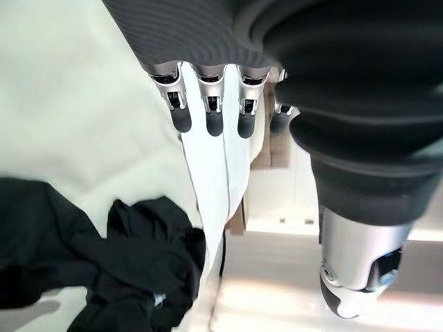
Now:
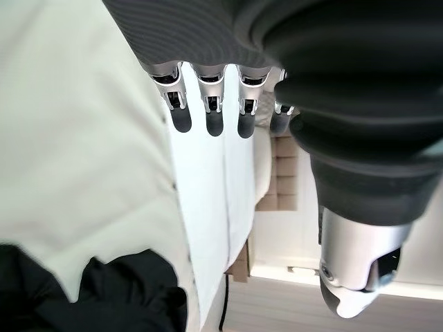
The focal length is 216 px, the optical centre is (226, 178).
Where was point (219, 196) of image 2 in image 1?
[221, 150]
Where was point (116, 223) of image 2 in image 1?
[132, 168]
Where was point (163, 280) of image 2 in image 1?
[179, 223]
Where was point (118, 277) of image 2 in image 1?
[141, 218]
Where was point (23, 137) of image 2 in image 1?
[35, 67]
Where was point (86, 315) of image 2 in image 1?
[119, 249]
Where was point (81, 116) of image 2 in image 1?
[87, 48]
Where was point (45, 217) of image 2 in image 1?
[67, 157]
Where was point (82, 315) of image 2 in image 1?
[116, 248]
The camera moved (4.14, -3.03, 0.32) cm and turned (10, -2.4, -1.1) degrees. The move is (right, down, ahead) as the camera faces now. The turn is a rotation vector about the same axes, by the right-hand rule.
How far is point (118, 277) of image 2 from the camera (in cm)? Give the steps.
In image 1: (141, 218)
Lens distortion: small
Corrected for the turn = (141, 218) rotated by (-10, 2.4, 1.1) degrees = (146, 256)
Parallax in x = 146 − 118 = 28 px
Pixels from centre = 146 − 226 = -80 px
Depth = (focal length × move right − pixels from centre × move ahead) ÷ parallax = (216 × 4.14 − (-80) × 0.32) ÷ 28 = (894.24 − (-25.6)) ÷ 28 = 919.84 ÷ 28 = 32.9 cm
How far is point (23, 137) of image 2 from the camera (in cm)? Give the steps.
In image 1: (35, 67)
Lens distortion: small
Corrected for the turn = (35, 67) rotated by (-10, 2.4, 1.1) degrees = (64, 111)
Parallax in x = 64 − 23 = 41 px
Pixels from centre = 64 − 226 = -162 px
Depth = (focal length × move right − pixels from centre × move ahead) ÷ parallax = (216 × 4.14 − (-162) × 0.32) ÷ 41 = (894.24 − (-51.84)) ÷ 41 = 946.08 ÷ 41 = 23.1 cm
